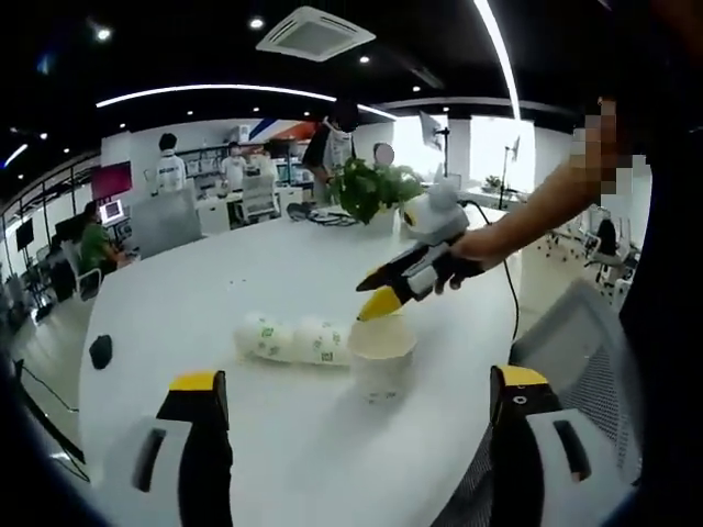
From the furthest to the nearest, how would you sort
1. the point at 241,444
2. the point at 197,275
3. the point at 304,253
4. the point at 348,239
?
1. the point at 348,239
2. the point at 304,253
3. the point at 197,275
4. the point at 241,444

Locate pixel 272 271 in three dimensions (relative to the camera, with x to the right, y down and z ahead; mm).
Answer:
(-234, 24, 618)

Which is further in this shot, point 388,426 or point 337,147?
point 337,147

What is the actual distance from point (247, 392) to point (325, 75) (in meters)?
4.904

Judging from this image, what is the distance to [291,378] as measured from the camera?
11.60 inches

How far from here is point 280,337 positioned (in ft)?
0.983

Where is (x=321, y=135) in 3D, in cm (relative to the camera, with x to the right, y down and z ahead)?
(-26.5, -94.0, 152.0)

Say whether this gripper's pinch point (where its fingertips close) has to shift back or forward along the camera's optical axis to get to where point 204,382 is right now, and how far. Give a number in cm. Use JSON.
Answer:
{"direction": "back", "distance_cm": 4.9}

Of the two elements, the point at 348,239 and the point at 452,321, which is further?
the point at 348,239

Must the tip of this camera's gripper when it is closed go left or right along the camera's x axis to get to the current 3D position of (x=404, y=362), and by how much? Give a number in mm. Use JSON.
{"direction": "right", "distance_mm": 52}

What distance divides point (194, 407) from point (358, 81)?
5.339 metres

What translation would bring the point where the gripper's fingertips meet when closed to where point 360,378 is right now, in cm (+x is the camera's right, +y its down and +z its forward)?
(0.6, 7.5, 10.8)

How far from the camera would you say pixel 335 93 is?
421.7 cm

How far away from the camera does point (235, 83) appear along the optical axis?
2.515 metres

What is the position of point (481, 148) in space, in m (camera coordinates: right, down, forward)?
(2.983, -2.743, 4.516)

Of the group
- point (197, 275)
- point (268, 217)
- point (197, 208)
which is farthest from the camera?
point (268, 217)

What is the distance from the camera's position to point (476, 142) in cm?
456.9

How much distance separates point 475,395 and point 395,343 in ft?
0.526

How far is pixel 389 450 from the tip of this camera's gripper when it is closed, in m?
0.178

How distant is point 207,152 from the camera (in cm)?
387.1

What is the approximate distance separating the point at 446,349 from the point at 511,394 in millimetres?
302

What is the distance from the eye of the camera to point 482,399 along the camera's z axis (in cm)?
24.6

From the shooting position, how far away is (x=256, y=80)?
2890mm

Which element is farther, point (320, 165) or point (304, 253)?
point (320, 165)

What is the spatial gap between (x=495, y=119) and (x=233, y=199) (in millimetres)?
5740

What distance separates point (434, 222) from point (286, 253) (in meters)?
0.587

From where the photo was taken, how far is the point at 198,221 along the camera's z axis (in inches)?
49.99
